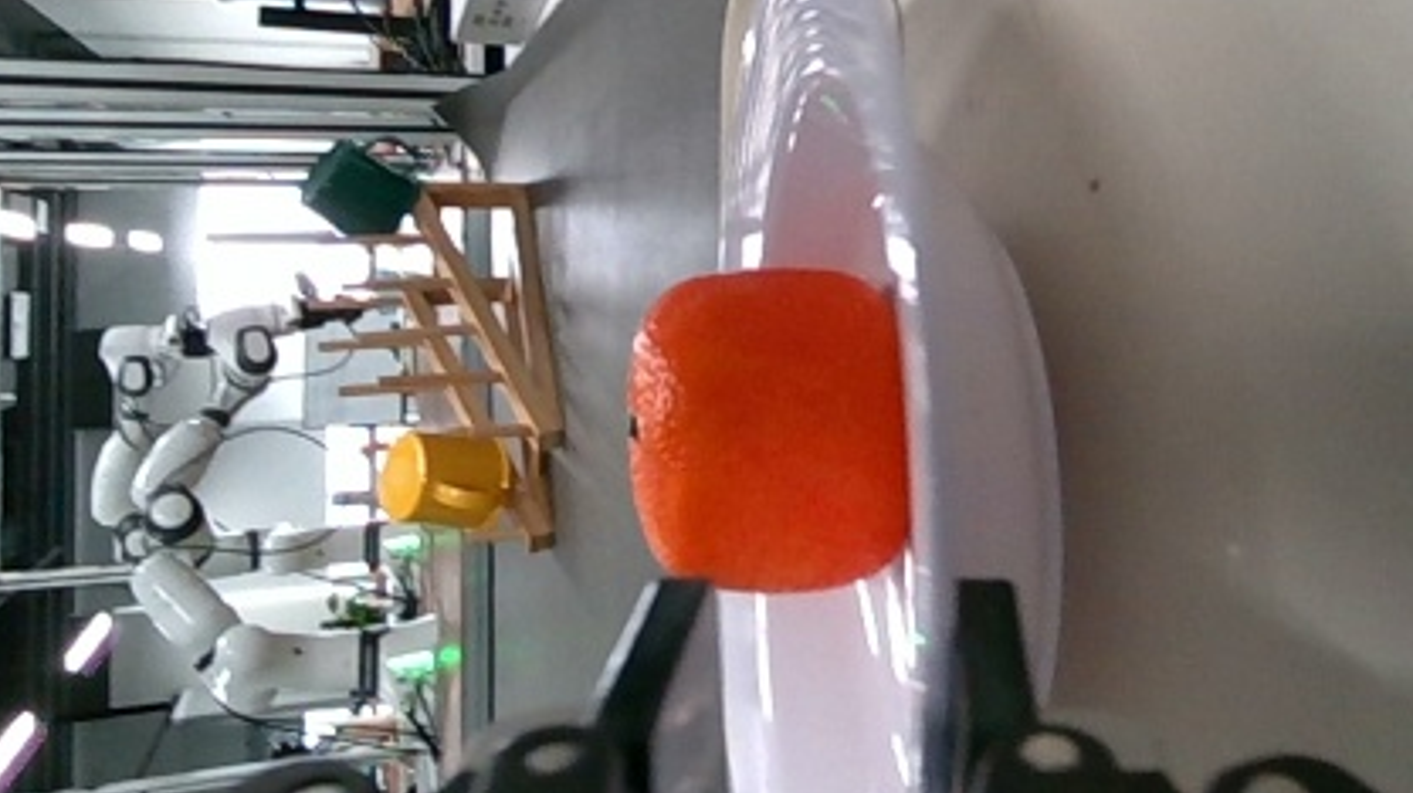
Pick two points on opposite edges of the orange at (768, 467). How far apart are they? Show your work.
Physical size ≈ 6.3 cm
Endpoints: (760, 269), (774, 591)
Size in the image = sqrt((774 - 760)^2 + (591 - 269)^2) = 322 px
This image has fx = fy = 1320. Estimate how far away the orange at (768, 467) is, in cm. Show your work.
Distance from the camera = focal length * physical size / size in the image = 1320 * 6.3 / 322 = 25.8 cm
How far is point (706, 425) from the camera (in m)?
0.247
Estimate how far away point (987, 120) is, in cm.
26.0
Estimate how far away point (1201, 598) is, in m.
0.193
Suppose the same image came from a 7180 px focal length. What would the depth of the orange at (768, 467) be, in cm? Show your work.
Distance from the camera = focal length * physical size / size in the image = 7180 * 6.3 / 322 = 140.5 cm
